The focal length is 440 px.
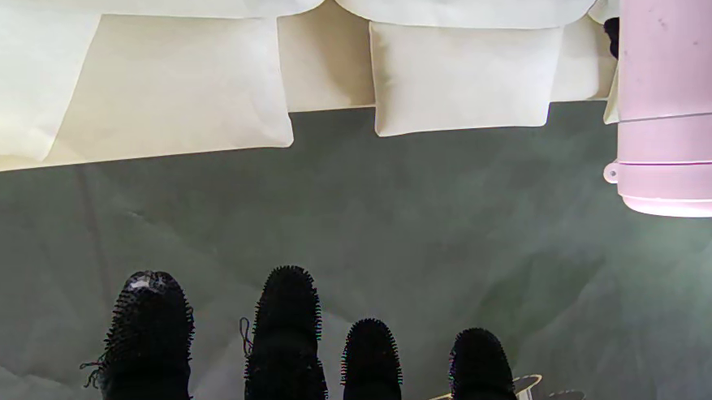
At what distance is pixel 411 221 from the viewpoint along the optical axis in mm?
658

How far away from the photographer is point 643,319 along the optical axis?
2.932 ft

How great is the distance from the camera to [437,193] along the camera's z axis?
67.4cm

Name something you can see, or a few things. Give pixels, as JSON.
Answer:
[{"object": "thermos", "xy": [705, 76]}]

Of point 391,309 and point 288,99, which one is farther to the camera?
point 391,309

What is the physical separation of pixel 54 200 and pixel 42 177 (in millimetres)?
25

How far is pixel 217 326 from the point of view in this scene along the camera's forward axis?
538mm

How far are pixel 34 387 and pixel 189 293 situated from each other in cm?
17.8

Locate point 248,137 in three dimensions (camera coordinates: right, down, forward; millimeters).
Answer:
(-127, -73, 540)

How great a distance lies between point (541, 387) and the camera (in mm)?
778

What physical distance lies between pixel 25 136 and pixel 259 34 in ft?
0.860

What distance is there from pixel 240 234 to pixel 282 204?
2.52 inches

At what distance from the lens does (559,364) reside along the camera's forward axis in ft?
2.648

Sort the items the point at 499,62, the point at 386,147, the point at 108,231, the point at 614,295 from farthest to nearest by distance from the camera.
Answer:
the point at 614,295 → the point at 499,62 → the point at 386,147 → the point at 108,231

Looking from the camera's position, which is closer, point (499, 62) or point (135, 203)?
point (135, 203)

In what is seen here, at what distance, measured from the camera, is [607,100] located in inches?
30.01

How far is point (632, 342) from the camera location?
88.9 cm

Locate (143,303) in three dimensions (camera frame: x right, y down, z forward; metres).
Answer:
(-0.049, 0.024, 0.102)
